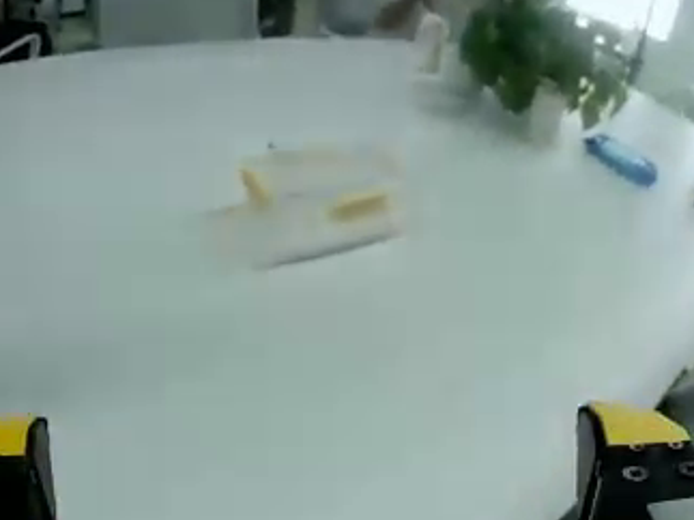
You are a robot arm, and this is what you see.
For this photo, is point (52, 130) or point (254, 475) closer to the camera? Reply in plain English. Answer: Point (254, 475), it seems.
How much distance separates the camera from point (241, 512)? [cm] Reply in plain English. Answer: Point (241, 512) sits about 27.0 cm away.
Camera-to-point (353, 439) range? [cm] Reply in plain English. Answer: Looks like 33.1 cm.
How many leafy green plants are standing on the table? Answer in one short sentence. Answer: There is one leafy green plant on the table.
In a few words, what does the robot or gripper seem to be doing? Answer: Handling items on a table
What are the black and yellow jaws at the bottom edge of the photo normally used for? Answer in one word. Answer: Gripping
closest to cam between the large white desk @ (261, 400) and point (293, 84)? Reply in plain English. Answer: It's the large white desk @ (261, 400).
